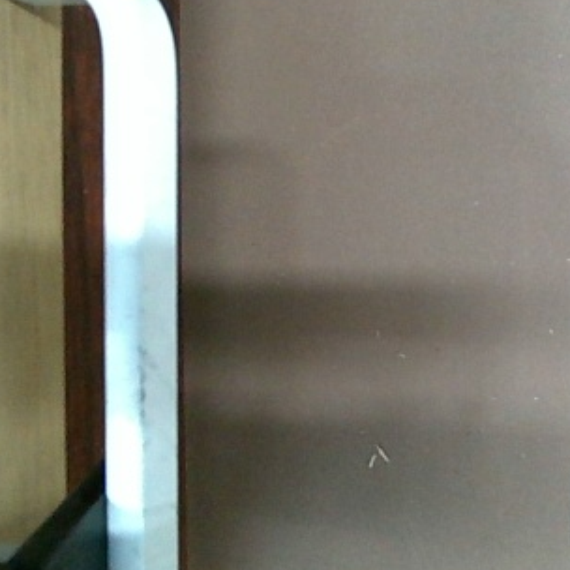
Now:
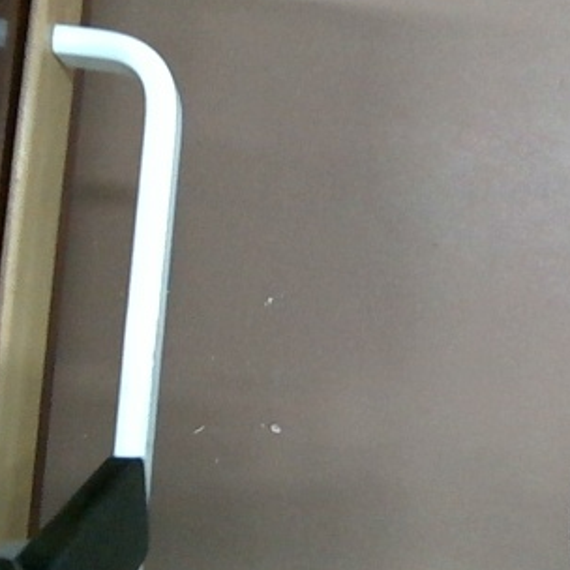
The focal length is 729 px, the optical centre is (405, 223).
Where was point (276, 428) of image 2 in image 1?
out of view
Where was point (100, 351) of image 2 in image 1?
[491, 331]
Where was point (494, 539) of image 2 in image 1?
out of view
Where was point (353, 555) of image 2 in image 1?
out of view
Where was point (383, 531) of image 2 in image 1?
out of view
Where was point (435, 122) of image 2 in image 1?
out of view
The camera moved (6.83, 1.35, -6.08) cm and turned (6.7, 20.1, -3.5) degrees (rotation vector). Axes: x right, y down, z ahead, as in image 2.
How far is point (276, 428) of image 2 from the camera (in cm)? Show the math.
In image 1: out of view, so can't triangulate
Depth by eye ≈ 31.4 cm
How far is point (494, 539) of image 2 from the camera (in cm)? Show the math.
In image 1: out of view, so can't triangulate
Depth by eye ≈ 31.6 cm
